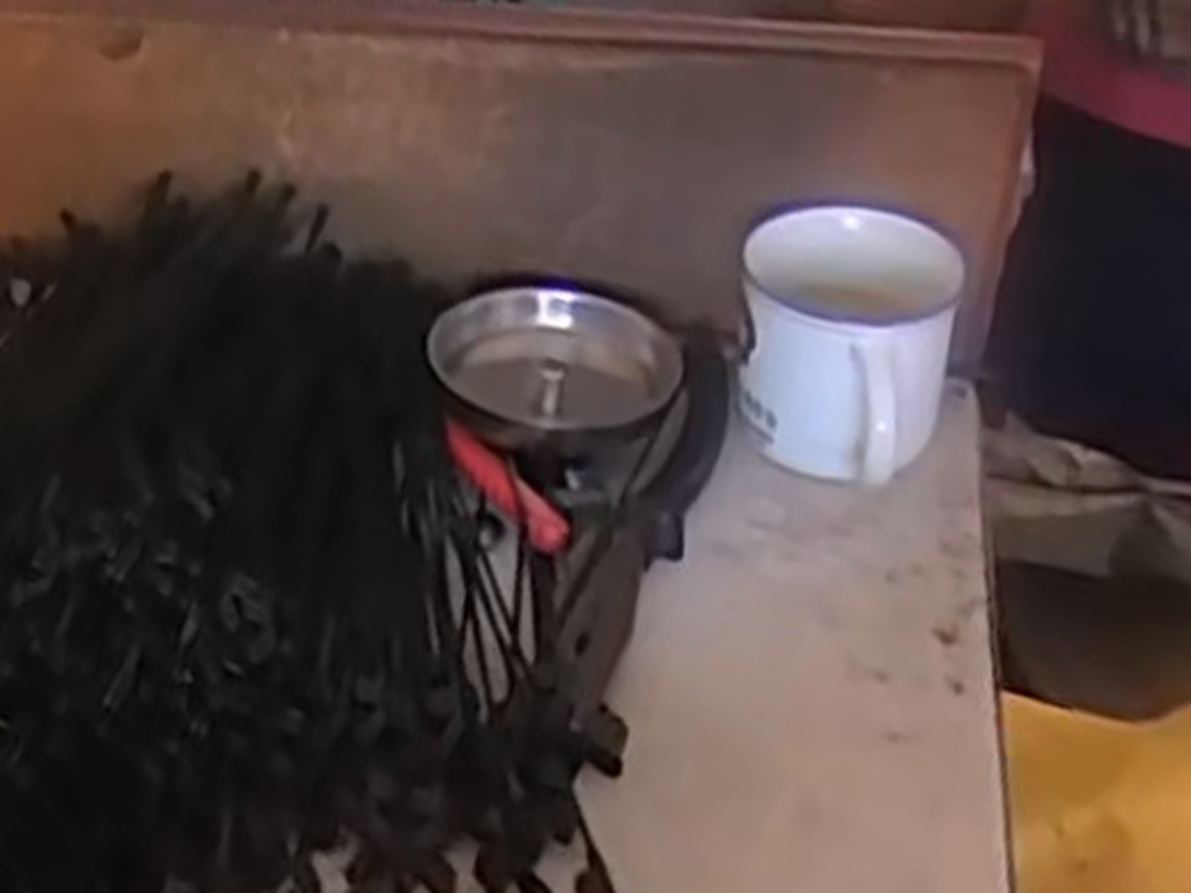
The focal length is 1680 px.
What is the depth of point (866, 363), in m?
0.49
